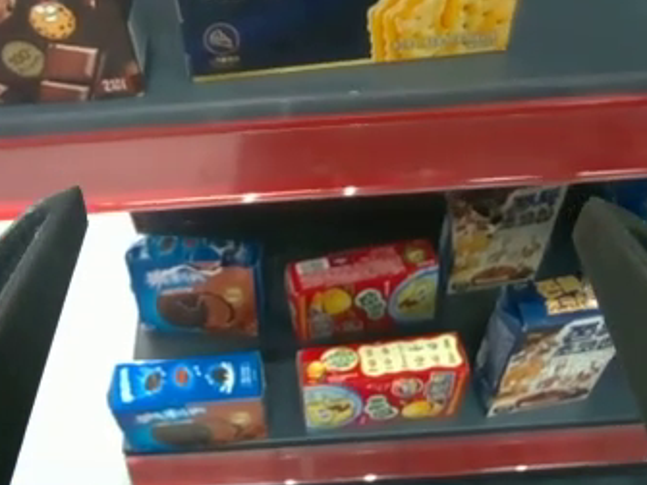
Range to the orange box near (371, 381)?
0.531 m from the camera.
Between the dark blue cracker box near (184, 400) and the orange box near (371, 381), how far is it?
It comes to 0.157 m.
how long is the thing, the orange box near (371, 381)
0.139 m, roughly.
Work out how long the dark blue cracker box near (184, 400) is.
0.125 m end to end.
